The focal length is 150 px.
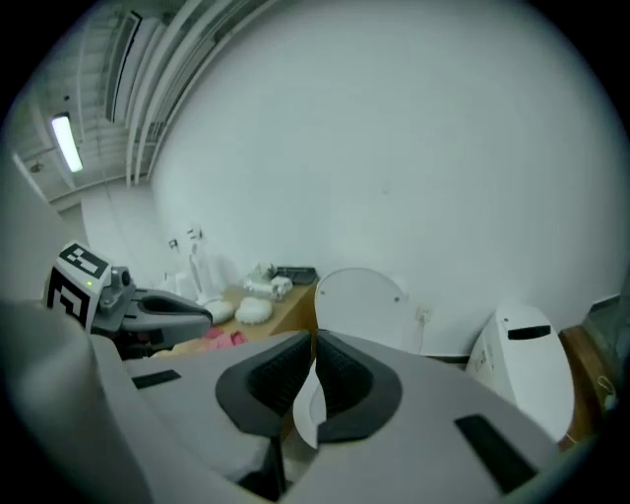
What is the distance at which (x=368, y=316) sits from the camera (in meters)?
0.513

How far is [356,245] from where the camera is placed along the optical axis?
69.1cm

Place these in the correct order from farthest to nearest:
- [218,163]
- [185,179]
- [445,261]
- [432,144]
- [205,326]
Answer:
1. [185,179]
2. [218,163]
3. [445,261]
4. [432,144]
5. [205,326]

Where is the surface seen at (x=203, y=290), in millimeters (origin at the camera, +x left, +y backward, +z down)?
(975, -1090, 341)

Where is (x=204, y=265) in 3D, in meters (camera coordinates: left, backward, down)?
(0.937, -1.080, 0.115)

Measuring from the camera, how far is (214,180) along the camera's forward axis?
0.973m

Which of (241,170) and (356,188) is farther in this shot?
(241,170)

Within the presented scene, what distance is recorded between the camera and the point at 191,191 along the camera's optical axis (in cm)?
118.4

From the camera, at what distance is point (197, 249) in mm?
1127

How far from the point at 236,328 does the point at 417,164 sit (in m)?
0.987

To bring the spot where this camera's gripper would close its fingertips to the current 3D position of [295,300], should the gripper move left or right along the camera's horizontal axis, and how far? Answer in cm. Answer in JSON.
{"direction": "left", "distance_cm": 8.4}

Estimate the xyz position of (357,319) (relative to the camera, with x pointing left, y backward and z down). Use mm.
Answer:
(-165, -536, 264)

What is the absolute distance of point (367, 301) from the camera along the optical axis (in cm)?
50.0

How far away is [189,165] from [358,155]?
5.205 ft

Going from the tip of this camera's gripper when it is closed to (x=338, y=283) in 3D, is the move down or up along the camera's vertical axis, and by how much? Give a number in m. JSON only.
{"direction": "down", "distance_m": 0.065}

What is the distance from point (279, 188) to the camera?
76.1 centimetres

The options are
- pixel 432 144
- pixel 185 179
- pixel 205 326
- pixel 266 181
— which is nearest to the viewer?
pixel 205 326

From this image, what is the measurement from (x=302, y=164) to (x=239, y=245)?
765mm

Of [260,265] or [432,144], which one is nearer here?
[432,144]

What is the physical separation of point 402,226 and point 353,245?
9.22 inches

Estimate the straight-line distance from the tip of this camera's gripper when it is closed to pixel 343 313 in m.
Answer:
0.505

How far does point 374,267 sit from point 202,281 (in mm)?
1313

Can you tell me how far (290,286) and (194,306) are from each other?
0.622 meters

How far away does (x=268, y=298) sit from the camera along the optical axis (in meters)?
0.718

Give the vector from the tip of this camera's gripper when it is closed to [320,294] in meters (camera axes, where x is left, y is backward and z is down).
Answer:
(-0.027, -0.473, 0.120)

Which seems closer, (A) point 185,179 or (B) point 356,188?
(B) point 356,188

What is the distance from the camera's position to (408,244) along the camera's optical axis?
1.927 feet
